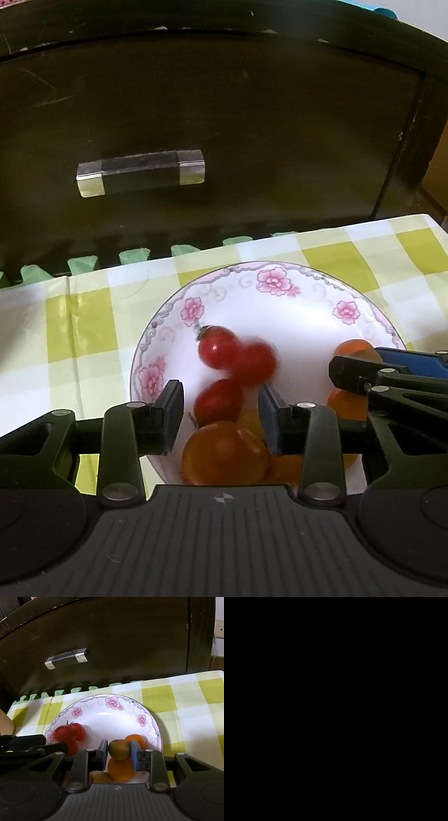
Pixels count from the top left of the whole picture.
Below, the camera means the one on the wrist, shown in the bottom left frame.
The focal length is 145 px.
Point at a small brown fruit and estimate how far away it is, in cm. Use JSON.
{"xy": [119, 749], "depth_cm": 13.6}
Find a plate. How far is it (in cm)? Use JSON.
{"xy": [116, 703], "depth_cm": 23.3}
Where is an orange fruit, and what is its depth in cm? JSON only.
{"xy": [120, 770], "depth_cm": 15.9}
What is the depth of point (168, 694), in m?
0.245
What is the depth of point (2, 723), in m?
0.244
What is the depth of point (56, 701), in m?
0.306
